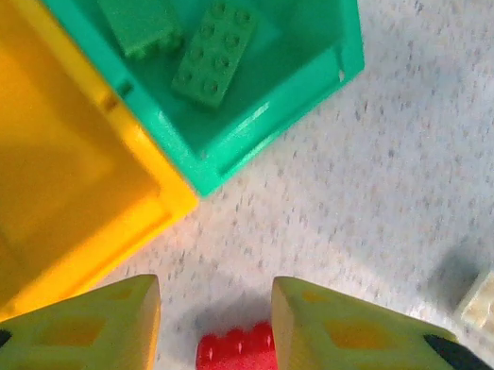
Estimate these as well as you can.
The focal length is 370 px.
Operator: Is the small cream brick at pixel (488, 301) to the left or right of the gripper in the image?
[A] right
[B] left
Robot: [A]
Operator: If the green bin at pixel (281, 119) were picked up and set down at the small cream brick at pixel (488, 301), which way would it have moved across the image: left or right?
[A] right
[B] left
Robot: [A]
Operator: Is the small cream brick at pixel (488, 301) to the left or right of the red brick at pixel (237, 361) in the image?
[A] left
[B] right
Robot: [B]
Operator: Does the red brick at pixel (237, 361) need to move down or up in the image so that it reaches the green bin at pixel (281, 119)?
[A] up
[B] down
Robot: [A]
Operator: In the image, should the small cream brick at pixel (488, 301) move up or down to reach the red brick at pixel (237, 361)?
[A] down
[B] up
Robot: [A]
